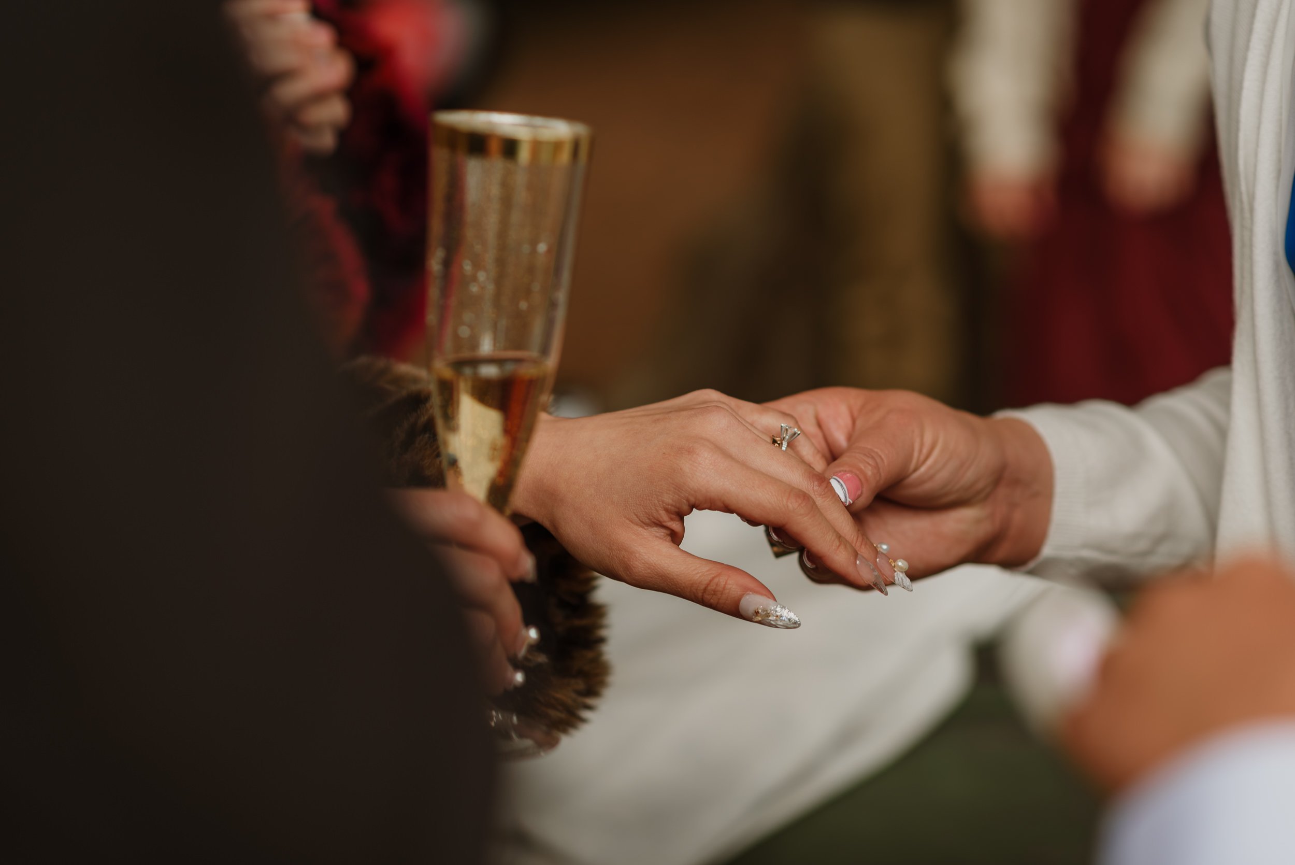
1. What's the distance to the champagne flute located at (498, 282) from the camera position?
22.6 in
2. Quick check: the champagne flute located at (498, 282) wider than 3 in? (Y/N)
N
